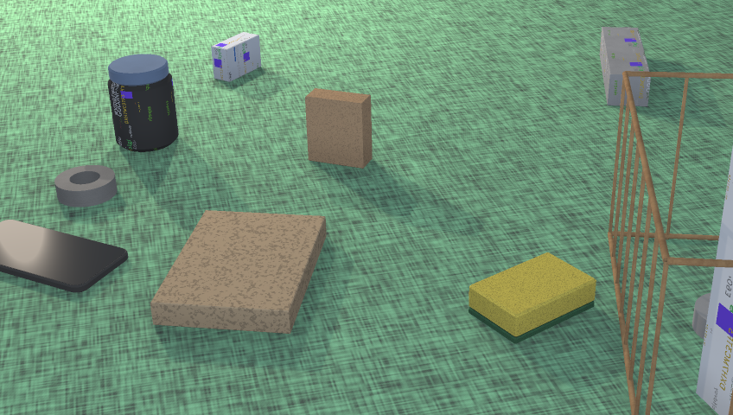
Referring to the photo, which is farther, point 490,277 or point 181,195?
point 181,195

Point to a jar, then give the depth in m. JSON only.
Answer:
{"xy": [143, 102], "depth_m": 1.206}

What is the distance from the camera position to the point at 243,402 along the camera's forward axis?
826 mm

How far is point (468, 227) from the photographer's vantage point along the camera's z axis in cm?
106.2

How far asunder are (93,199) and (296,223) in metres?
0.237

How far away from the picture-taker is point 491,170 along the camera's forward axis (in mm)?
1175

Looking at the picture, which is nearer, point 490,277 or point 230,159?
point 490,277

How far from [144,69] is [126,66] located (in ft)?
0.086

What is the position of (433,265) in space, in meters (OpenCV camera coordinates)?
(0.063, 0.054, 0.999)

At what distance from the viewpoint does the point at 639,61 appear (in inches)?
52.99

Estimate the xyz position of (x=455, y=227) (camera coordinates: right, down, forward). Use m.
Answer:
(0.089, 0.020, 1.063)

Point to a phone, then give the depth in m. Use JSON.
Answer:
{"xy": [55, 256], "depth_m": 1.015}

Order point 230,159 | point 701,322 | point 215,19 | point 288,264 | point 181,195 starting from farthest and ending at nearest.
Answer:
1. point 215,19
2. point 230,159
3. point 181,195
4. point 288,264
5. point 701,322

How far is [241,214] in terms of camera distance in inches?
41.26

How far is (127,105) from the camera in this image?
1208mm

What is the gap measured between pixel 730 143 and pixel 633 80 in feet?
0.493

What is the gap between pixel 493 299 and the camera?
0.893 m

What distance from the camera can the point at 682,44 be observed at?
1.520 metres

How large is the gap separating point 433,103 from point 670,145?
0.298 m
